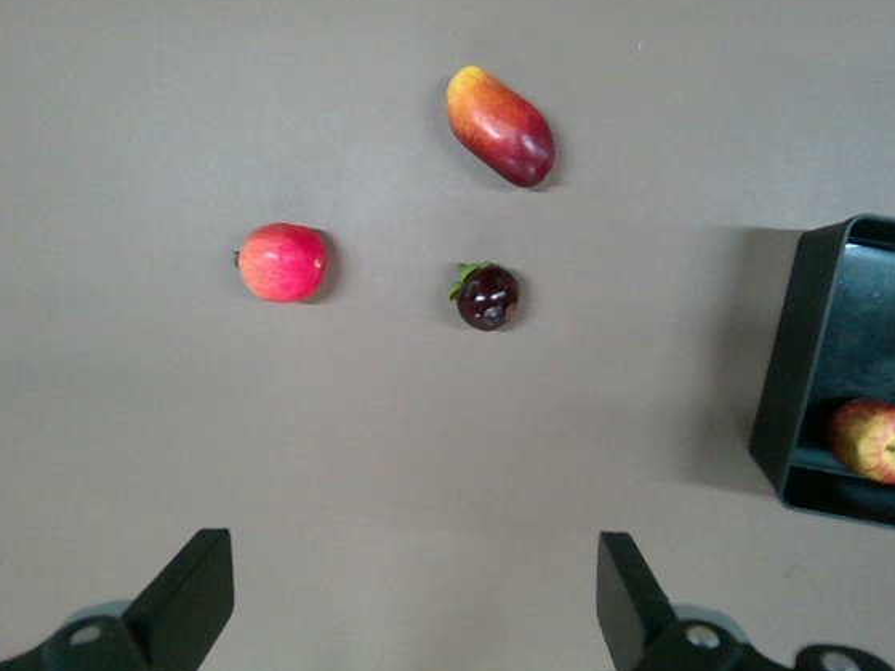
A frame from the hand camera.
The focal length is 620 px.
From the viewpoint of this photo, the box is 52.4 cm away.
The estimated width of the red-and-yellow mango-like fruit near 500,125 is 6.3 cm.
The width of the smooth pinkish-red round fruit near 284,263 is 8.5 cm.
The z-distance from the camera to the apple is 51.9 cm.
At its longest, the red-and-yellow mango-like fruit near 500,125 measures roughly 11.8 cm.
